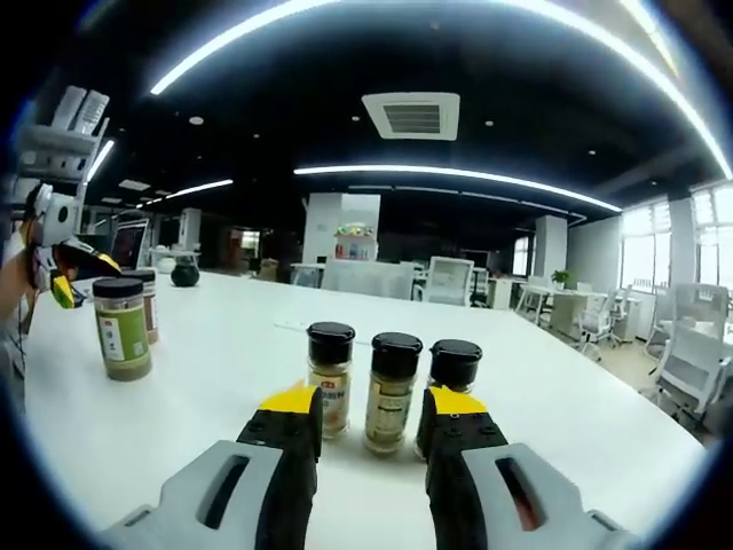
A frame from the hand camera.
Query: Camera distance of point column 473, row 229 (meters)? Reply in plain English.
Result: About 5.16 meters from the camera.
Query: Camera distance of point column 483, row 152 (meters)? Reply in plain English.
Result: About 2.80 meters from the camera.
Query: Camera distance of point column 219, row 331 (meters)? Reply in plain English.
Result: About 0.42 meters from the camera.
Query: Camera distance of point column 372, row 225 (meters)? Reply in plain English.
Result: About 4.31 meters from the camera.
Query: Camera distance of point column 534, row 356 (meters)? Reply in plain English.
Result: About 0.41 meters from the camera.
